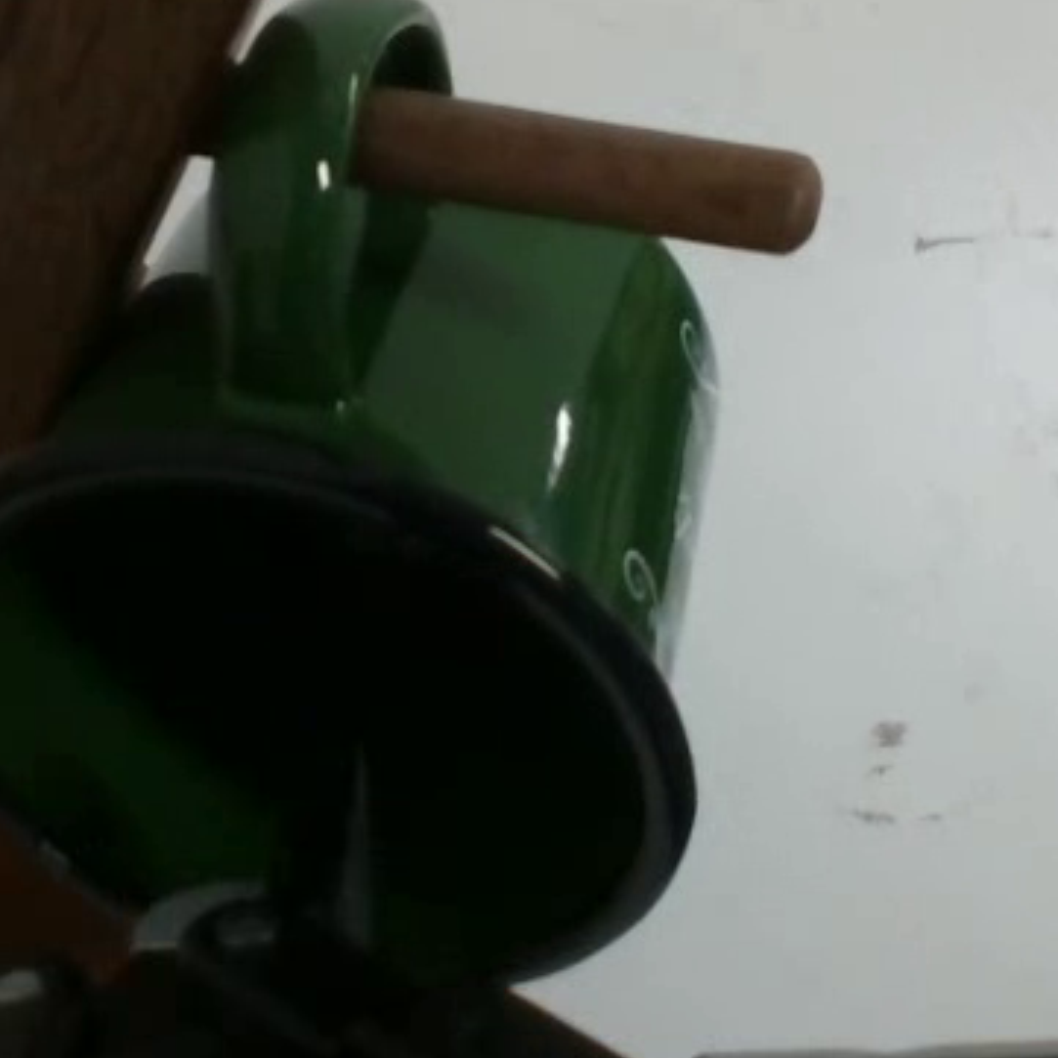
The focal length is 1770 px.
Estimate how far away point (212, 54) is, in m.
0.177
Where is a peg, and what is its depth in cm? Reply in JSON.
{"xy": [602, 174], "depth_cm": 17.0}
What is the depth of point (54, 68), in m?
0.180
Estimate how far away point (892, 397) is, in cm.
42.0
